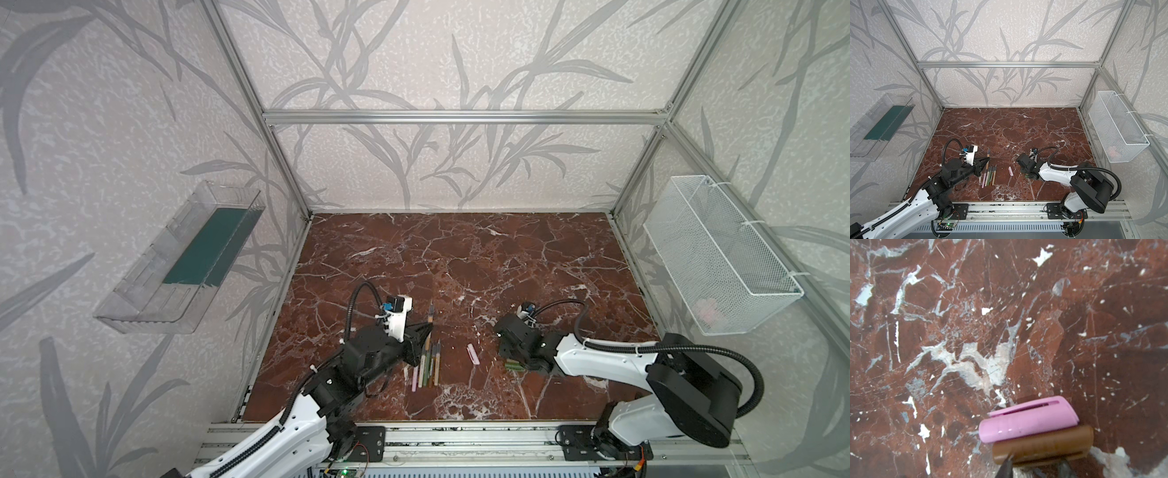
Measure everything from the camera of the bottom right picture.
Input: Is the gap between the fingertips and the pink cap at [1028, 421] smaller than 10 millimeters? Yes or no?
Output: no
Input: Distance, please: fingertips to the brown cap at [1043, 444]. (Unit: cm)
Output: 1.6
